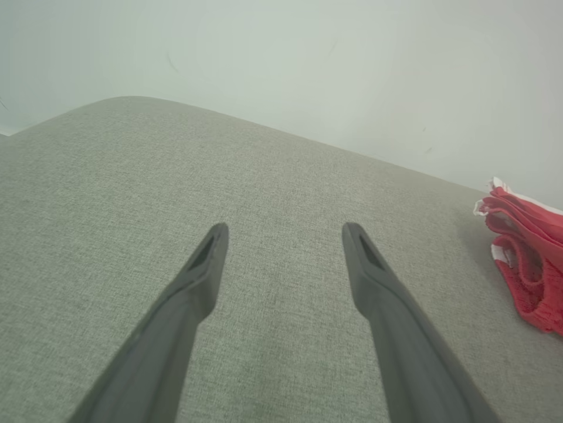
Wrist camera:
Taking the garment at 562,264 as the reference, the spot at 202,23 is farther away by 344 millimeters.
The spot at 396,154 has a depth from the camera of 649 millimeters.
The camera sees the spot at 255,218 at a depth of 255 millimeters.
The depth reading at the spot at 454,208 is 364 millimeters.
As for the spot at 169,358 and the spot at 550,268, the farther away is the spot at 550,268.
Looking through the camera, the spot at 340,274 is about 226 millimeters away.
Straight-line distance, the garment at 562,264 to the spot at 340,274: 182 millimeters.
